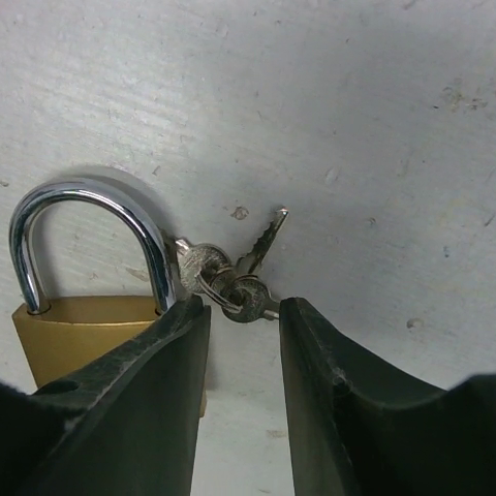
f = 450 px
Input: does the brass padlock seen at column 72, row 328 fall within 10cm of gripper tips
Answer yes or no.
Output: Yes
